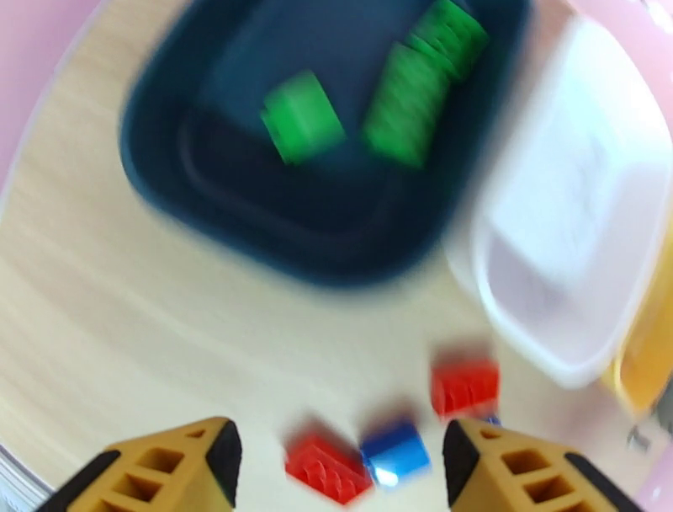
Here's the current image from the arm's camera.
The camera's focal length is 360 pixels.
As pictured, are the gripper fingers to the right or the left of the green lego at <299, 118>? right
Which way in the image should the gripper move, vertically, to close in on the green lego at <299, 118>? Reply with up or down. up
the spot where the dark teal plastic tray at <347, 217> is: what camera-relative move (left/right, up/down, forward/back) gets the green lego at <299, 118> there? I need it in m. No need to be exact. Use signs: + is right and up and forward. (+0.02, -0.05, +0.04)
